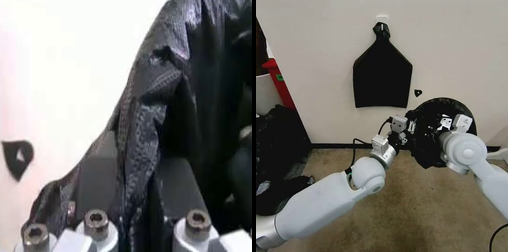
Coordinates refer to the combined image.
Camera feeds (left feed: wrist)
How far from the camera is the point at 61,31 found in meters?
0.438

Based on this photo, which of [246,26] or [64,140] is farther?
[64,140]

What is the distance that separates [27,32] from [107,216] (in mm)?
359

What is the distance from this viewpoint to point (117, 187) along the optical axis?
0.104 m

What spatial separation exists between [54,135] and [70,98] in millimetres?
49

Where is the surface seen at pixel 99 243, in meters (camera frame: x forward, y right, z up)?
(0.086, -0.008, -0.026)

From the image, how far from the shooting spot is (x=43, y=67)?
42.7 cm

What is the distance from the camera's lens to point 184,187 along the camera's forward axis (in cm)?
10.6

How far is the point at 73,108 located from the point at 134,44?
143mm

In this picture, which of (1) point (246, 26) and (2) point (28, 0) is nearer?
(1) point (246, 26)

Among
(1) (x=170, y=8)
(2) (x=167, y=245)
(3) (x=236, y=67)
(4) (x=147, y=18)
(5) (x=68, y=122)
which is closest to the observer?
(2) (x=167, y=245)

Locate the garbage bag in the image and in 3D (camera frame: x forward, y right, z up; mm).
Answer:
(214, 66), at (156, 45, 22)

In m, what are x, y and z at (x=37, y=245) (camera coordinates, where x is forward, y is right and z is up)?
(0.083, -0.026, -0.026)

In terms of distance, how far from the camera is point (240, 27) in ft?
0.529

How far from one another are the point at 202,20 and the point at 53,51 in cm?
32.3

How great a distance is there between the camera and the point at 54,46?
43.4cm

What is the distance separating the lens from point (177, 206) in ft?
0.318

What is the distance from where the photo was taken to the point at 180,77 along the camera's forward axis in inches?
4.96
